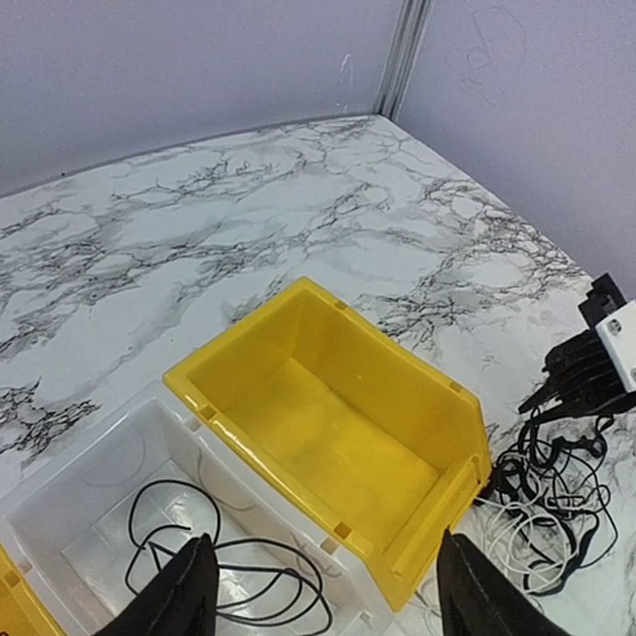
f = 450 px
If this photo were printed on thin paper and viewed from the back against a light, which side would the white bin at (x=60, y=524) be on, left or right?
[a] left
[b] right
b

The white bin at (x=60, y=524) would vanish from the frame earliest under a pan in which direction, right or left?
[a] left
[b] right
b

